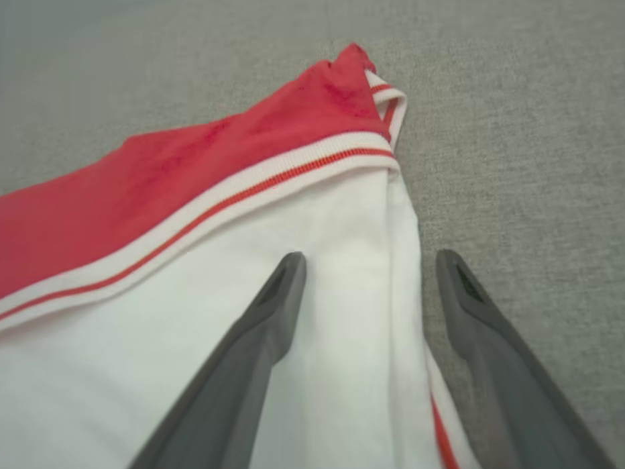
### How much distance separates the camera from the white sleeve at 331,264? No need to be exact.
The camera is 0.11m from the white sleeve at 331,264.

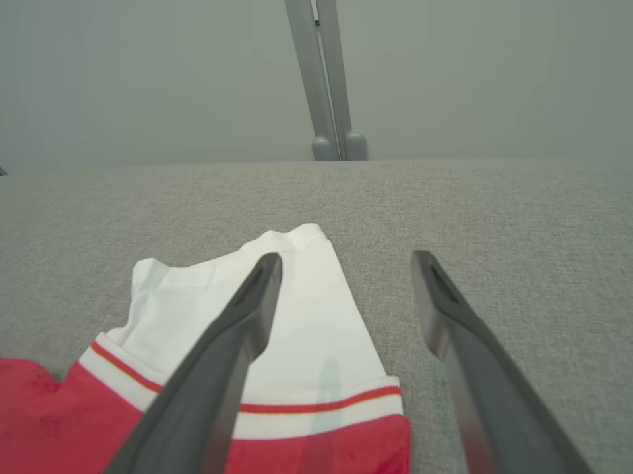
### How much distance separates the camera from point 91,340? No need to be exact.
The camera is 0.20m from point 91,340.

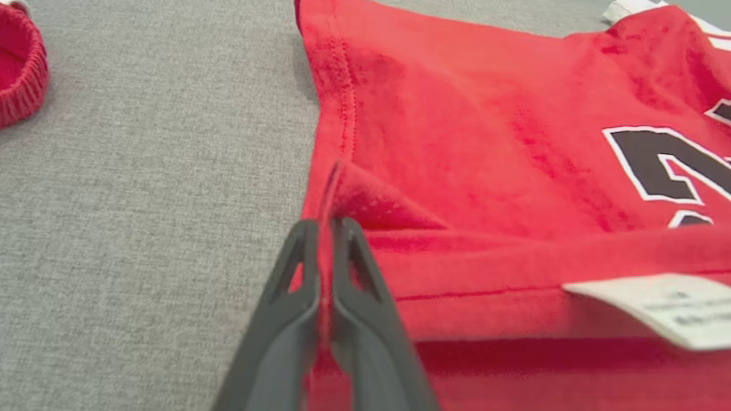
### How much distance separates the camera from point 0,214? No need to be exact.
The camera is 0.14m from point 0,214.

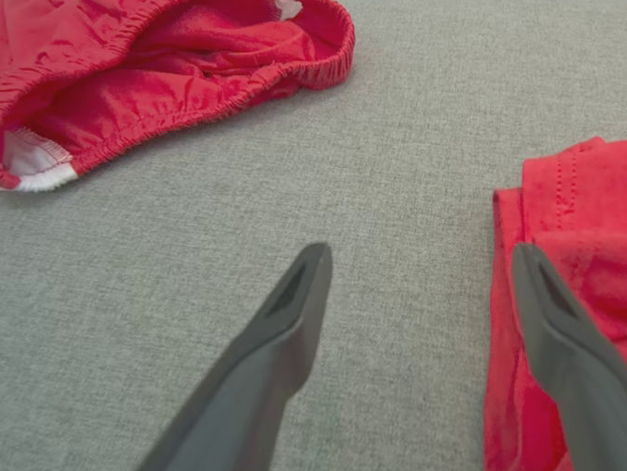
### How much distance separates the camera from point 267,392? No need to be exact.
The camera is 0.08m from point 267,392.

